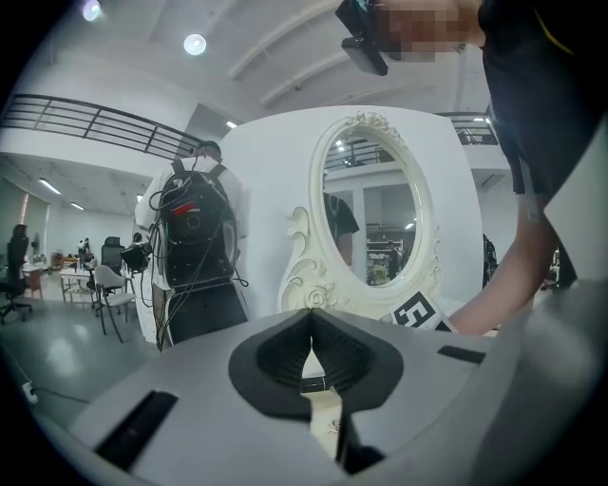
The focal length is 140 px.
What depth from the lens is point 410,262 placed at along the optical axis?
1.568 feet

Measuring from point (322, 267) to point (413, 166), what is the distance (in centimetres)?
59.3

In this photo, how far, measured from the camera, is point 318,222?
1.163ft

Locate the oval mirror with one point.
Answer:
[375,214]

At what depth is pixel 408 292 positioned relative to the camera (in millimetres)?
421

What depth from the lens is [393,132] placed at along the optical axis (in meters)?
0.451

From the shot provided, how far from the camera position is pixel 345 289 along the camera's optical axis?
376 mm

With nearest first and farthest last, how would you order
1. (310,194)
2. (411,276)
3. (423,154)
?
1. (310,194)
2. (411,276)
3. (423,154)

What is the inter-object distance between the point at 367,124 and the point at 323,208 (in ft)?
1.333

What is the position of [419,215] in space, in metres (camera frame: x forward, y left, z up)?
(0.504, -0.478, 0.105)

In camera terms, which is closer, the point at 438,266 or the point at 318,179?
the point at 318,179

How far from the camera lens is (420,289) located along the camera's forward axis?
0.446m

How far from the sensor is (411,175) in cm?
50.9

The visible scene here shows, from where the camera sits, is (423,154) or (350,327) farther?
(423,154)

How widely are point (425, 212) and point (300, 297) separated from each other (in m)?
0.590

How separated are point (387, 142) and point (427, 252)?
1.563 feet

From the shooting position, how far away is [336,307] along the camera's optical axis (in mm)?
368

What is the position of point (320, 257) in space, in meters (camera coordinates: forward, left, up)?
(0.356, -0.038, -0.042)
